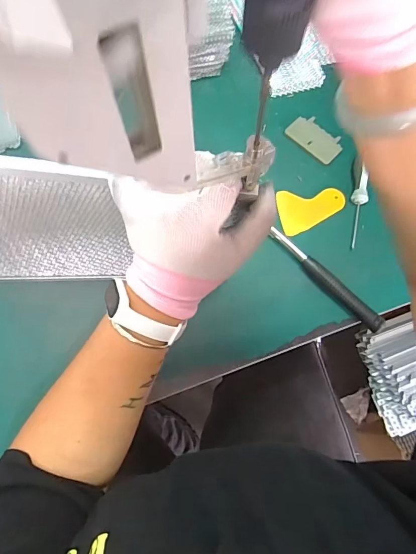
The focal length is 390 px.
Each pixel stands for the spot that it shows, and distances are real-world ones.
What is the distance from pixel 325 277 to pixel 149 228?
31.8 cm

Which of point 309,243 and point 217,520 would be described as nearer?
point 217,520

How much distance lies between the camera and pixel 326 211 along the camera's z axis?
1.831 ft

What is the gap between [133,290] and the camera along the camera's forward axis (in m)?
0.318

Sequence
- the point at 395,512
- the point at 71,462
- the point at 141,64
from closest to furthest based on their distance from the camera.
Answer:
1. the point at 141,64
2. the point at 395,512
3. the point at 71,462

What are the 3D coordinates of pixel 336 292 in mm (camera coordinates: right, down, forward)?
(173, 21, 521)

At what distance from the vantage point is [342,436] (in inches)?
25.57

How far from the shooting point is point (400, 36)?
157mm

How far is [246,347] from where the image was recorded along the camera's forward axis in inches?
19.80

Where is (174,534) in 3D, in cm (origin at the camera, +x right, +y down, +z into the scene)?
(-2.3, 17.4, 26.1)

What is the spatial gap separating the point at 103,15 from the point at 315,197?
49.2 cm

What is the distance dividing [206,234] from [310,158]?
15.09 inches

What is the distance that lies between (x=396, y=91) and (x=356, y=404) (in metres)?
1.159

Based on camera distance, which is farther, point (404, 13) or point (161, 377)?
point (161, 377)

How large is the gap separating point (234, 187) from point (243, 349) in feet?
0.946

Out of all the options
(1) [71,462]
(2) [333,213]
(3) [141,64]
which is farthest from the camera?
(2) [333,213]

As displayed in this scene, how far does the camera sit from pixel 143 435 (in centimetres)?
67.4

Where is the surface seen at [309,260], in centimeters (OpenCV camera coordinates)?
(13.9, -2.2, 52.9)

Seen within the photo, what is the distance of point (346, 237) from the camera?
0.554 metres

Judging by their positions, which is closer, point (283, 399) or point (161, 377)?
point (161, 377)

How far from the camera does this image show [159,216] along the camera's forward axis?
274 mm

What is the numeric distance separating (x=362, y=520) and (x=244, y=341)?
278 millimetres

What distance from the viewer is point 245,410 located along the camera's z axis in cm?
66.1
